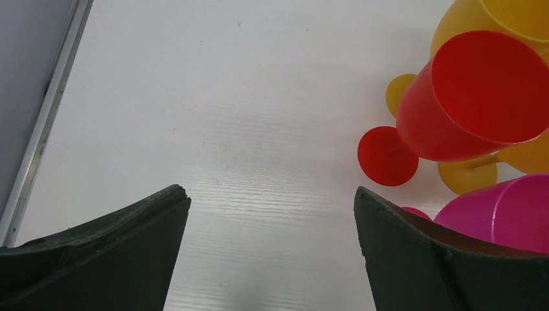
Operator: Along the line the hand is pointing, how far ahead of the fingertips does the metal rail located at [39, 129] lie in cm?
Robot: Roughly 15.3 cm ahead of the tips.
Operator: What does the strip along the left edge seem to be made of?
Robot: It seems to be made of metal, perhaps aluminium.
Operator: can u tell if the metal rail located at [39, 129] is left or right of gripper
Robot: That's left.
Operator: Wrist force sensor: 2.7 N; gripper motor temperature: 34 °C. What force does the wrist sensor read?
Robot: The wrist force sensor reads 2.7 N.
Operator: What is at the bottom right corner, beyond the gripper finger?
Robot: It is a pink plastic cup or goblet, lying on its side.
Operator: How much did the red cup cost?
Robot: Can't tell from a photo.
